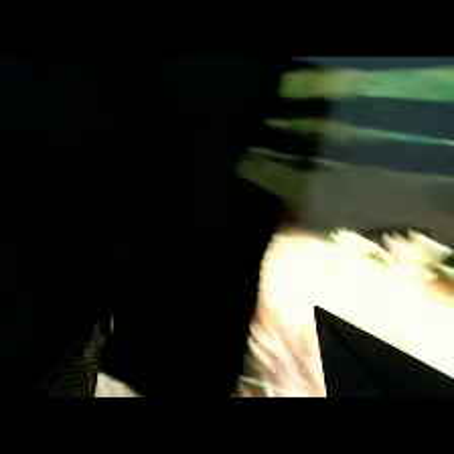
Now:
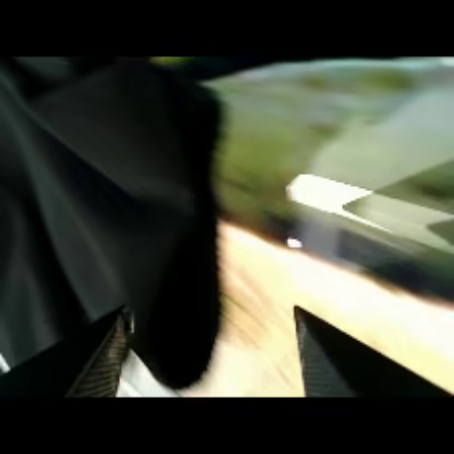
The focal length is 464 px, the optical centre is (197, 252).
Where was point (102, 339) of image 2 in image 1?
on the gripper
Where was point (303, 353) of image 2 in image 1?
on the gripper
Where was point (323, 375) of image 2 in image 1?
on the gripper
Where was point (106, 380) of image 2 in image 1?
on the gripper
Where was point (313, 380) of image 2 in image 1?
on the gripper
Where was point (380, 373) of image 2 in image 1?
on the gripper
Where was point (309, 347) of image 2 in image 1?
on the gripper
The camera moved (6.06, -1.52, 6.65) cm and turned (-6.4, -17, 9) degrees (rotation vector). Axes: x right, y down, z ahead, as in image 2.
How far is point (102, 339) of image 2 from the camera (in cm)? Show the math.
Same point in image 1: it moves with the camera, so can't triangulate
Depth by eye ≈ 13.5 cm
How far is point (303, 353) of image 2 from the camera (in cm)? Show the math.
Same point in image 1: it moves with the camera, so can't triangulate
Depth by eye ≈ 15.4 cm
